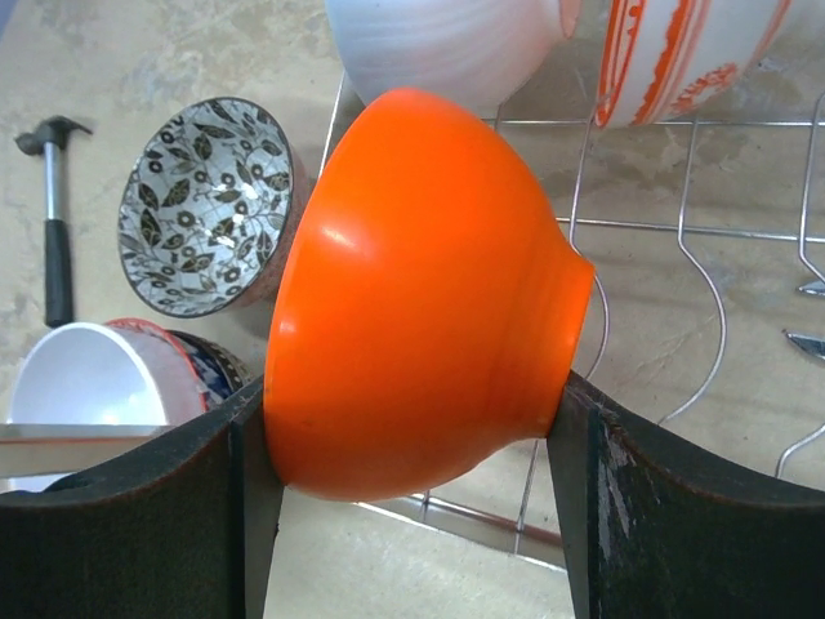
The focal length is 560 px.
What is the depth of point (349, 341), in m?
0.11
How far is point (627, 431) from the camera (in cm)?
9.6
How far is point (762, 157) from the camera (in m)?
0.23
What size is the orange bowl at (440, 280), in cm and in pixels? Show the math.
Actual size ≈ 8.7 cm
Edge pixels: (371, 500), (487, 125)
Size in pixels = √((487 - 371)² + (500 - 125)²) = 393 px
